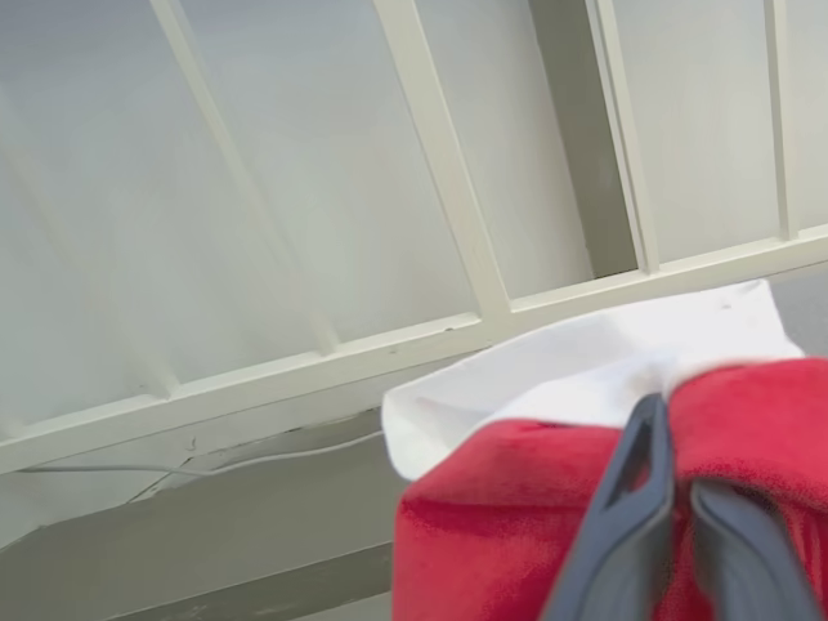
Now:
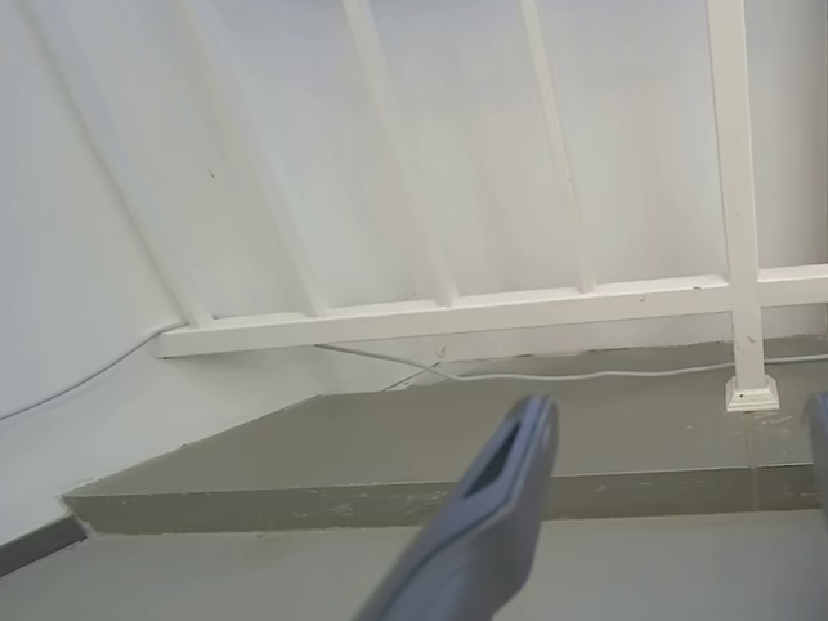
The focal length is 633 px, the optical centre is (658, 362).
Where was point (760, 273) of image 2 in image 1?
[512, 304]
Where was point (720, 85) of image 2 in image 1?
[422, 122]
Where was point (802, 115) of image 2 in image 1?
[536, 140]
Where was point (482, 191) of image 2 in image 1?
[202, 260]
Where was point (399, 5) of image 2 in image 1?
[58, 69]
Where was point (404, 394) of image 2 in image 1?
[149, 504]
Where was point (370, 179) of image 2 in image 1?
[60, 267]
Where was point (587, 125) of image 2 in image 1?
[310, 175]
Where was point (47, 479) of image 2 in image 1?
out of view
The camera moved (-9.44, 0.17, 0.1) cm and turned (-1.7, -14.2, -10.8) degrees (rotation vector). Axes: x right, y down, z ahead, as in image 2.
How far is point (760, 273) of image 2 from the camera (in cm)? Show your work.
In image 1: (512, 304)
Lens distortion: small
Without the rotation = (512, 304) rotated by (1.7, 14.2, 10.8) degrees = (685, 275)
Disparity in x = 685 − 760 = -75 px
Pixels from centre = 685 − 658 = 27 px
Depth = (focal length × move right − pixels from centre × move ahead) ÷ disparity = (633 × (-9.44) − 27 × 0.1) ÷ (-75) = (-5975.52 − 2.7) ÷ (-75) = -5978.22 ÷ (-75) = 79.7 cm
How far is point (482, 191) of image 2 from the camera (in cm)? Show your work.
In image 1: (202, 260)
Lens distortion: too large to triangulate
Depth ≈ 101.5 cm
